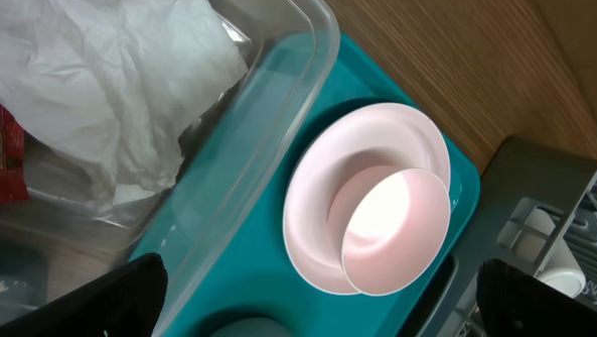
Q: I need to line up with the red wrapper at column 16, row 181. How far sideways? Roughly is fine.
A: 15cm left.
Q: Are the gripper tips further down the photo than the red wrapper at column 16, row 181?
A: Yes.
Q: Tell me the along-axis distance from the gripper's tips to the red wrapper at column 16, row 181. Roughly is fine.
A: ~7cm.
